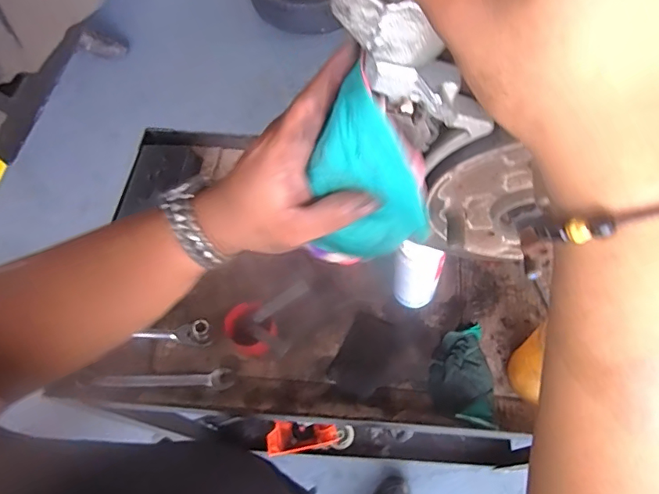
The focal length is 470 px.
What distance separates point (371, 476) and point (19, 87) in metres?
1.255

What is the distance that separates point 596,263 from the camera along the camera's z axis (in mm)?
133

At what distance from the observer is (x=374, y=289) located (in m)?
0.716

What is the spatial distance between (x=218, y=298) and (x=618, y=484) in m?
0.657

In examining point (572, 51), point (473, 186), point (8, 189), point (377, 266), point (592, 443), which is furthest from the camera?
point (8, 189)

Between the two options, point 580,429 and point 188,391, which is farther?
point 188,391

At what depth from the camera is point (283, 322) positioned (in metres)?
0.700

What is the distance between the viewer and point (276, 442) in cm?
128.6

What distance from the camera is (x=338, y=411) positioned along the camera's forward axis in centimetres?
61.9

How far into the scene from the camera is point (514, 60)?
12.4 centimetres

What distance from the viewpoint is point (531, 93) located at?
0.127 metres

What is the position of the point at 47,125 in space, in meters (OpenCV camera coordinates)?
(-1.094, -0.474, 1.932)

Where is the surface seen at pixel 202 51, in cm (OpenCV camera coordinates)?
(-59.4, -92.2, 226.6)

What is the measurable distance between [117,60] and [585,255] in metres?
2.475

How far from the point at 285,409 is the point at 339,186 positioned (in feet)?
1.362

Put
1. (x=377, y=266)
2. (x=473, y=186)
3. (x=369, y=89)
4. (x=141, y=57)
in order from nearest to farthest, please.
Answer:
(x=369, y=89), (x=473, y=186), (x=377, y=266), (x=141, y=57)

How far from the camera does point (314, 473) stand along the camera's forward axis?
1311 millimetres

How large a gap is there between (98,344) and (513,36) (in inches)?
14.47

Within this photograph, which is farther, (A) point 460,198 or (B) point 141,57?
(B) point 141,57

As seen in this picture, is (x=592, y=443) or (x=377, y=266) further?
(x=377, y=266)

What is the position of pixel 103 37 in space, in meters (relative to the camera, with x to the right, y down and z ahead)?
(-1.030, -0.960, 2.250)

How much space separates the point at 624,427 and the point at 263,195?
22.8 cm

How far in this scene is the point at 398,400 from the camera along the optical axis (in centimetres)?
63.3
